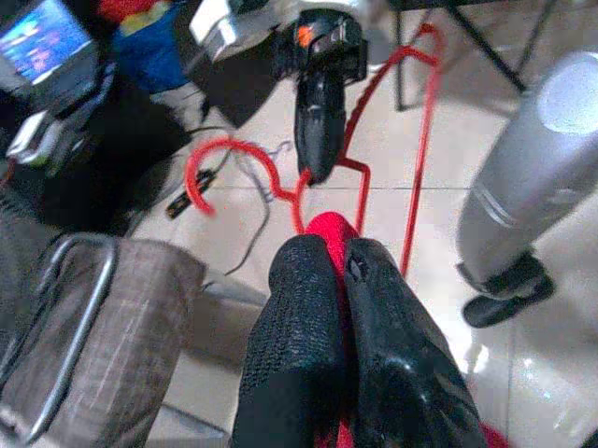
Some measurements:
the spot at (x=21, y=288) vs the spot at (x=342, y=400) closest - the spot at (x=342, y=400)
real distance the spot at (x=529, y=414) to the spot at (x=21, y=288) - 1071 mm
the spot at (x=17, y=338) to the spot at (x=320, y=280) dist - 987 mm
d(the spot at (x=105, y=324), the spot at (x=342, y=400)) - 789 mm
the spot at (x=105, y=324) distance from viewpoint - 730 mm
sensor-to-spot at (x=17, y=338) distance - 810 mm
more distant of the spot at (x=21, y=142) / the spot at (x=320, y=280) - the spot at (x=21, y=142)
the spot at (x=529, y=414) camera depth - 710 mm
